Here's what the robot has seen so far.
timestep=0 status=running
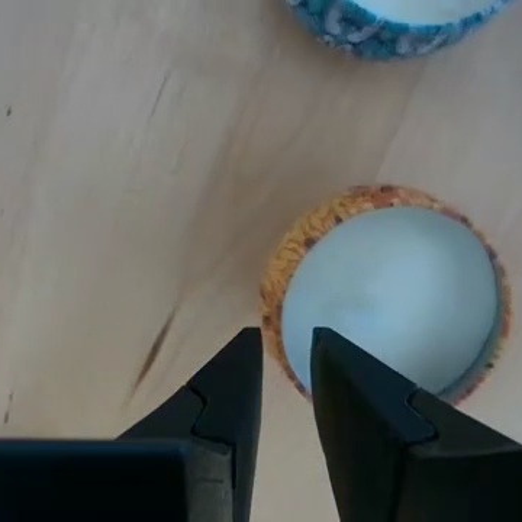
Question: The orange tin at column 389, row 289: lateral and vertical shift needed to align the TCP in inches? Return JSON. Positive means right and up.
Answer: {"right_in": 1.0, "up_in": 0.4}

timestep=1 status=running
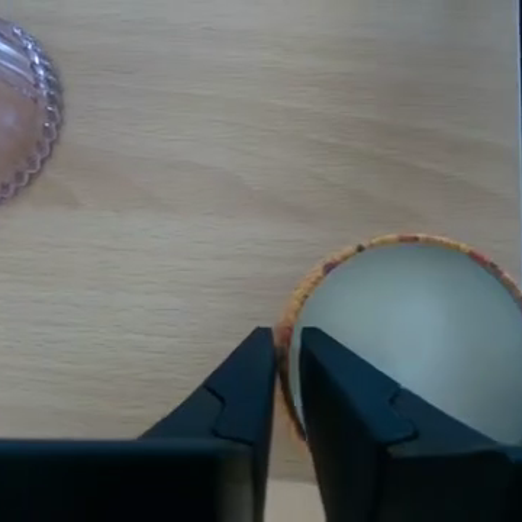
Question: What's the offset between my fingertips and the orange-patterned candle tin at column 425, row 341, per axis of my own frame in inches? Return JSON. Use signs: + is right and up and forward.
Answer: {"right_in": 1.3, "up_in": 0.1, "forward_in": -0.1}

